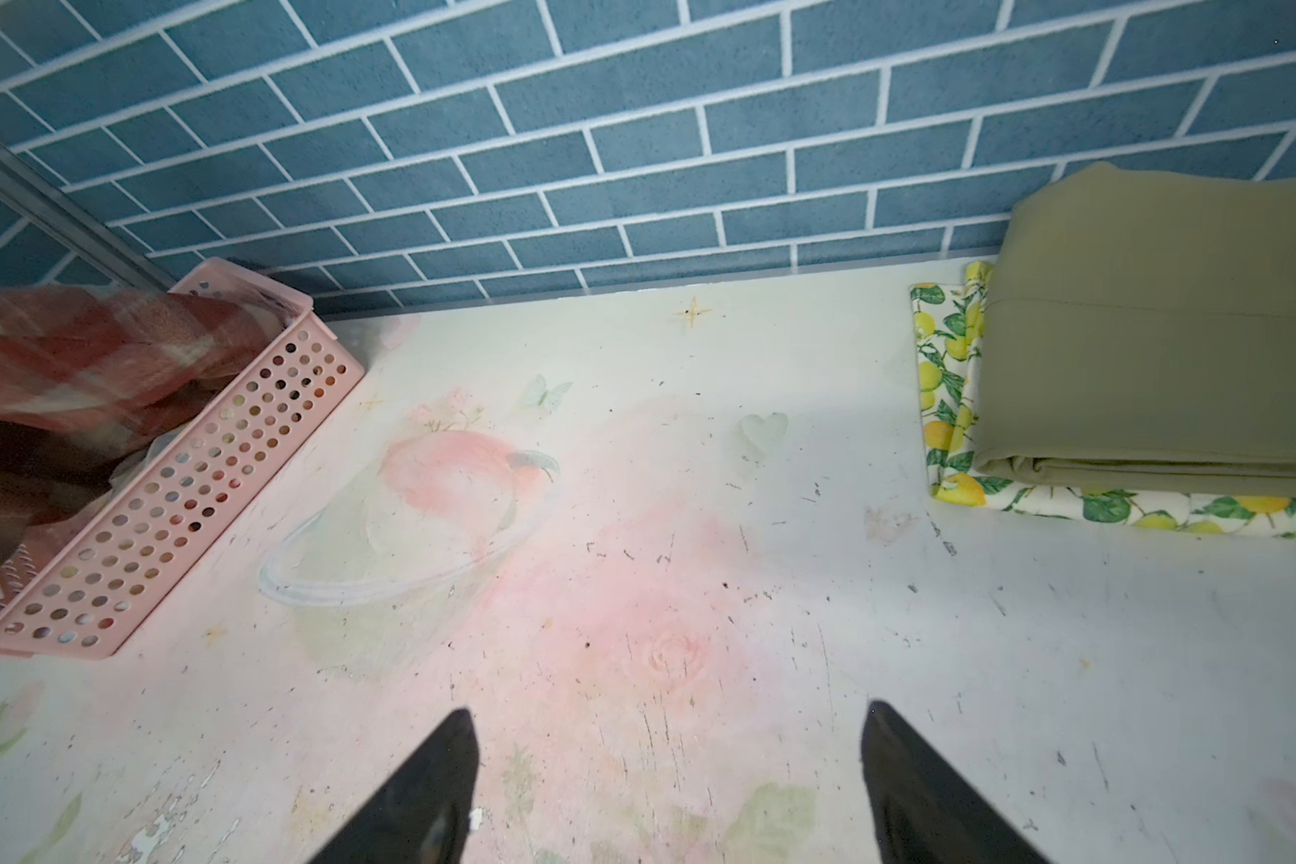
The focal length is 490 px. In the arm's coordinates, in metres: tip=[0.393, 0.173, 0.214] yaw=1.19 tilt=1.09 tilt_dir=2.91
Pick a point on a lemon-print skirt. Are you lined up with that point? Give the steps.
Lemon-print skirt: at (943, 389)
Going straight down, the gripper lands at: (759, 777)
Error right in the picture ≈ 0.150 m
Error up in the picture ≈ 0.207 m
Picture right, in the arm's axes = (cos(yaw), sin(yaw)) = (cos(1.19), sin(1.19)) = (0.372, 0.928)
Picture up, in the arm's axes = (-sin(yaw), cos(yaw)) = (-0.928, 0.372)
Move = error right · picture right + error up · picture up = 0.150 · (0.372, 0.928) + 0.207 · (-0.928, 0.372) = (-0.136, 0.216) m
New position = tip + move = (0.393, 0.173) + (-0.136, 0.216) = (0.257, 0.389) m
Distance to move = √((-0.136)² + 0.216²) = 0.255 m
Lined up (within 0.02 m)? 0.255 ≥ 0.02, so no
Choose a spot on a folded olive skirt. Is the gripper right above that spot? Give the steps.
Folded olive skirt: at (1170, 321)
Going straight down, the gripper lands at: (759, 777)
Error right in the picture ≈ 0.254 m
Error up in the picture ≈ 0.194 m
Picture right, in the arm's axes = (cos(yaw), sin(yaw)) = (cos(1.19), sin(1.19)) = (0.372, 0.928)
Picture up, in the arm's axes = (-sin(yaw), cos(yaw)) = (-0.928, 0.372)
Move = error right · picture right + error up · picture up = 0.254 · (0.372, 0.928) + 0.194 · (-0.928, 0.372) = (-0.086, 0.308) m
New position = tip + move = (0.393, 0.173) + (-0.086, 0.308) = (0.307, 0.481) m
Distance to move = √((-0.086)² + 0.308²) = 0.320 m
Lined up (within 0.02 m)? 0.320 ≥ 0.02, so no
